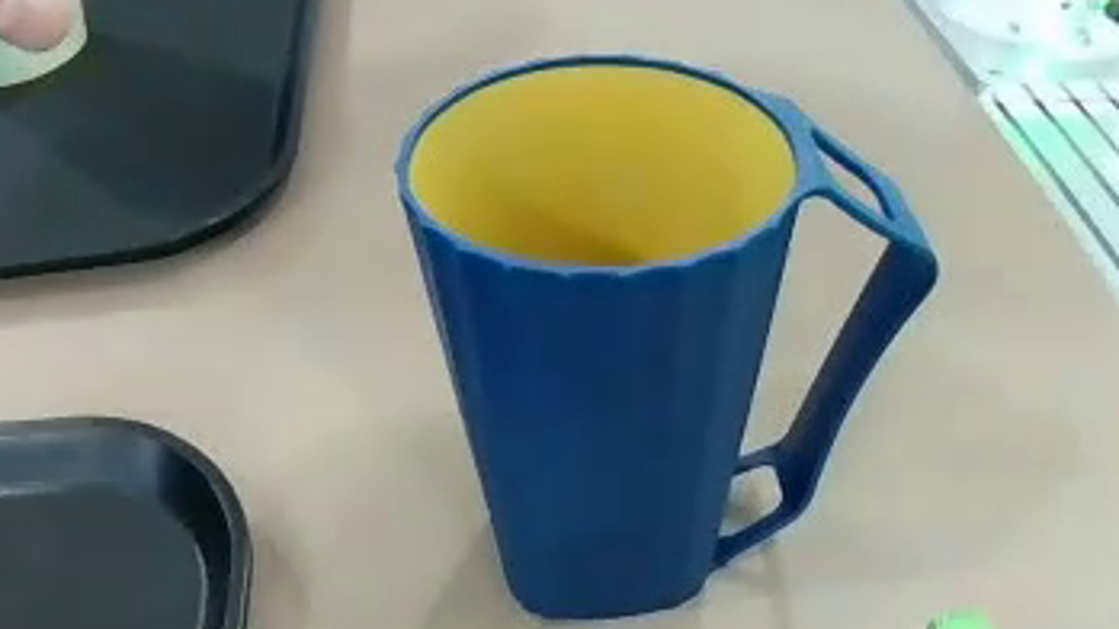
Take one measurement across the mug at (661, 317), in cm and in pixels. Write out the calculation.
Physical span ≈ 10.0 cm
Endpoints: (452, 375), (928, 244)
Span in the image = √((928 − 452)² + (375 − 244)²) = 494 px
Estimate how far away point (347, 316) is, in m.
0.362
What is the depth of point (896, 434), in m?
0.321
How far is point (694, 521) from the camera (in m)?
0.254
